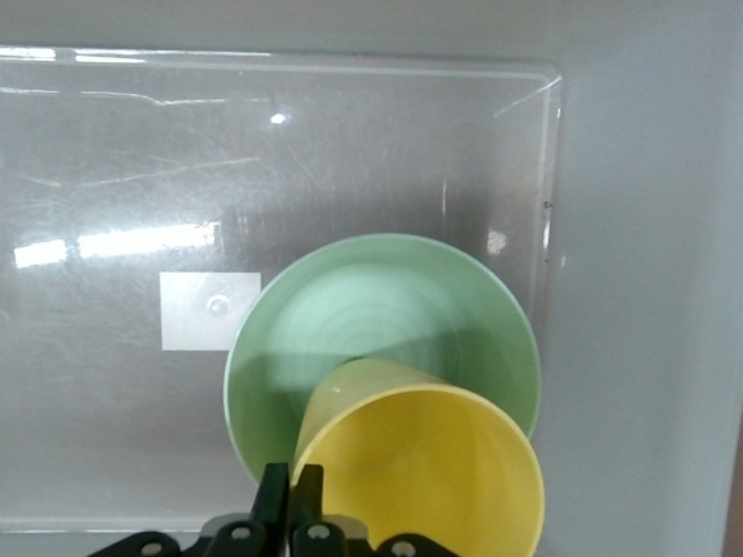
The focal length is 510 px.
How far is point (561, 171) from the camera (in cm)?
22.6
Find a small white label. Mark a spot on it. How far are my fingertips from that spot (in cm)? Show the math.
Where the fingertips would meet: pixel (291, 514), depth ≈ 16.4 cm
Small white label: pixel (204, 304), depth ≈ 23.1 cm
Forward = object depth - fingertip depth = 23.1 - 16.4 = 6.7 cm
Right of the fingertips ≈ -4.4 cm
Down from the fingertips ≈ -6.9 cm
Distance = sqrt(forward^2 + right^2 + down^2) = sqrt(6.7^2 + (-4.4)^2 + (-6.9)^2) = 10.6 cm
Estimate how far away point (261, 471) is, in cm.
20.0
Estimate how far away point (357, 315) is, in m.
0.23
